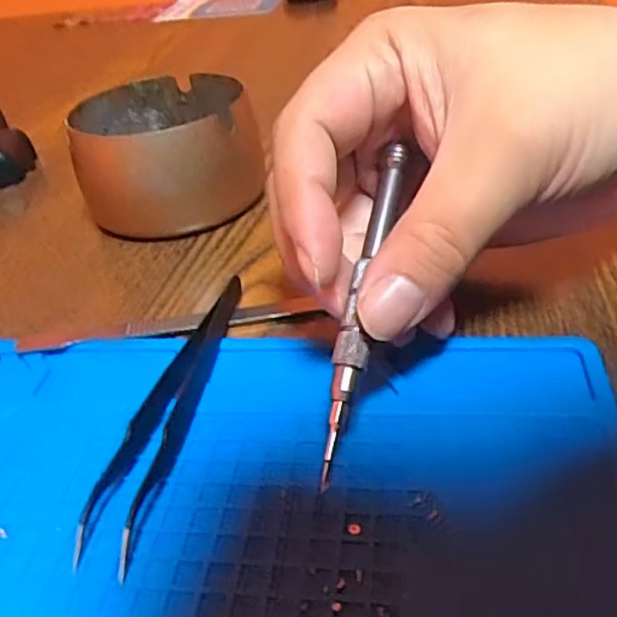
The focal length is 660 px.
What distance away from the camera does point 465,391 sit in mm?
200

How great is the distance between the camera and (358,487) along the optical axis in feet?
0.577

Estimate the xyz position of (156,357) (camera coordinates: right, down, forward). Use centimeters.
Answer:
(-5.2, 1.7, 22.9)

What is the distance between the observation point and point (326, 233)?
178mm

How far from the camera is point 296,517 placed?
17.0 centimetres

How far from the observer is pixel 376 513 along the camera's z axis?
0.169 m

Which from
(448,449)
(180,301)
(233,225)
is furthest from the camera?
(233,225)

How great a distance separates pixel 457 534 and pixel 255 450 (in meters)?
0.060

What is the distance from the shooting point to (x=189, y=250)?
0.959 ft

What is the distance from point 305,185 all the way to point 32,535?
11.8cm

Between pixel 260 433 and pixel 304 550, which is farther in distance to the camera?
pixel 260 433

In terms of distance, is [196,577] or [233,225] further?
[233,225]

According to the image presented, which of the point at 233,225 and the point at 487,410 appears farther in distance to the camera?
the point at 233,225

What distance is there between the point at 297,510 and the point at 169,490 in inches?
1.46

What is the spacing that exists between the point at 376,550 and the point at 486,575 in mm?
26

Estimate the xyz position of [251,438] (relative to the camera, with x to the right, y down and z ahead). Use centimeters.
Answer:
(-1.7, 3.8, 19.4)

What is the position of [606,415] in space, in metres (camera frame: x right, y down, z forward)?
(0.083, 0.030, 0.185)

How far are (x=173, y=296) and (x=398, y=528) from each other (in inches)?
5.42

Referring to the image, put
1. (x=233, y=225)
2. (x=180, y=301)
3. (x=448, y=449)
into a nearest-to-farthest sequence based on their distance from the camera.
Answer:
(x=448, y=449) → (x=180, y=301) → (x=233, y=225)

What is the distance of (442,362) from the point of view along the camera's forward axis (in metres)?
0.213

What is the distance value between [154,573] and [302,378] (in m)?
0.075

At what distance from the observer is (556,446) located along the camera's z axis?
0.180 m

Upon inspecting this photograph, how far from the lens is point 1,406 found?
0.707 ft
